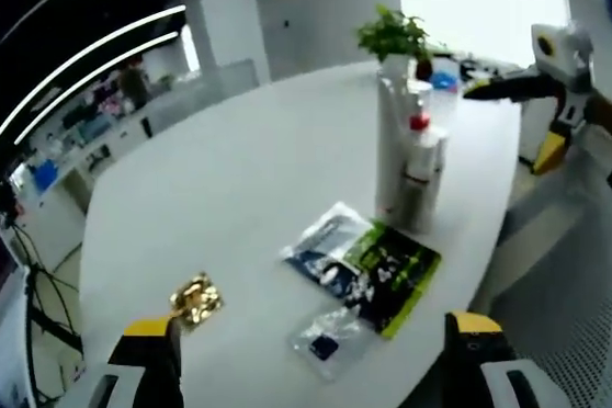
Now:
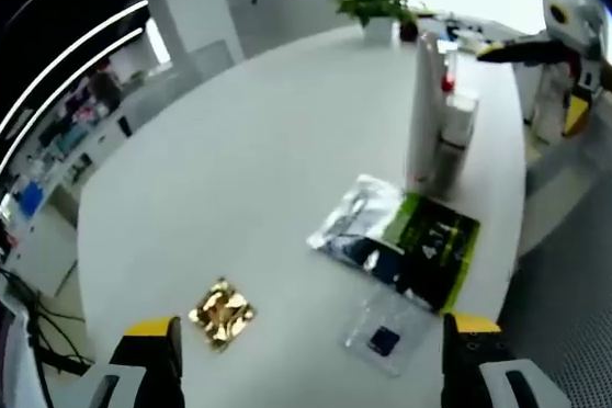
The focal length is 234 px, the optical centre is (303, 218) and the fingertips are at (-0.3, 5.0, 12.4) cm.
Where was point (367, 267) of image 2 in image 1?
[324, 281]
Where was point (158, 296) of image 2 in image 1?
[147, 280]
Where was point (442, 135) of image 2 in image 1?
[406, 170]
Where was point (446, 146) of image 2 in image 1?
[410, 180]
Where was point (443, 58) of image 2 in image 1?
[416, 98]
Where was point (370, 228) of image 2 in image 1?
[334, 249]
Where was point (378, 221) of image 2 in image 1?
[343, 243]
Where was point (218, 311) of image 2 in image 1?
[193, 298]
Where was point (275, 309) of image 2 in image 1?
[240, 306]
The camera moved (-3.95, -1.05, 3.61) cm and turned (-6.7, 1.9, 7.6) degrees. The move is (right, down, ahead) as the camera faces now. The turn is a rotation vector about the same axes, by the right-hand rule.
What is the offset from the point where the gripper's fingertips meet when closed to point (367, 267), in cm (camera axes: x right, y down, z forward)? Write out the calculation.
In image 1: (324, 281)
Lens distortion: small
Corrected for the turn = (324, 281) rotated by (6.7, -1.9, -7.6) degrees = (322, 250)
Shift in x = 322 - 367 = -45 px
Pixels from centre = 322 - 303 = 19 px
Depth = (focal length * move right - pixels from centre * move ahead) / shift = (234 * (-3.95) - 19 * 3.61) / (-45) = (-924.3 - 68.59) / (-45) = -992.89 / (-45) = 22.1 cm
Right of the camera ~ 6.3 cm
Down from the camera ~ 4.8 cm
Offset = (right, down, depth) - fingertips = (6.3, 4.8, 22.1) - (-0.3, 5.0, 12.4) = (6.6, -0.2, 9.7) cm
If I closed now, would that point be between the fingertips? no
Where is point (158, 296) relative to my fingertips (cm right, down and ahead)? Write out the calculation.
In image 1: (147, 280)
Lens distortion: too large to triangulate
Depth by eye ~ 24.5 cm
Right of the camera ~ -18.7 cm
Down from the camera ~ 10.0 cm
Offset = (right, down, depth) - fingertips = (-18.7, 10.0, 24.5) - (-0.3, 5.0, 12.4) = (-18.4, 5.0, 12.1) cm
If I closed now, would that point be between the fingertips? no
